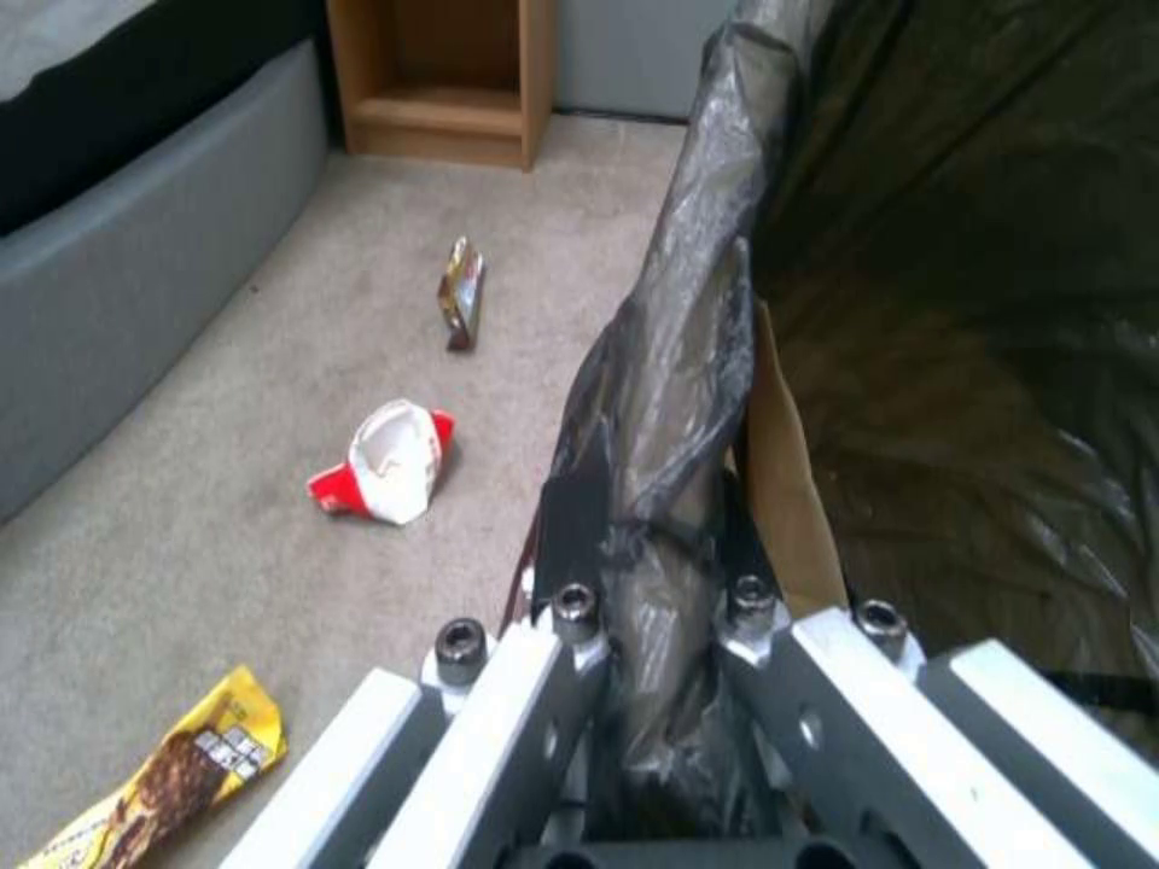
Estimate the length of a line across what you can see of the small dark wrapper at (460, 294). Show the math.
Actual size ≈ 6.6 cm
Edge pixels: (437, 291), (481, 297)
Size in the image = √((481 − 437)² + (297 − 291)²) = 44 px
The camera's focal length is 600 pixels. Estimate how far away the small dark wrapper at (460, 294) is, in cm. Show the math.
Depth = focal length × actual size ÷ size in the image = 600 × 6.6 ÷ 44 = 90.0 cm
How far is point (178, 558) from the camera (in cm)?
59.2
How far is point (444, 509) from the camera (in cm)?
65.8
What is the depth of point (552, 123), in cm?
146.8
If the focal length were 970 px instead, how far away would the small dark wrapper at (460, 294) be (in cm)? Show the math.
Depth = focal length × actual size ÷ size in the image = 970 × 6.6 ÷ 44 = 145.5 cm
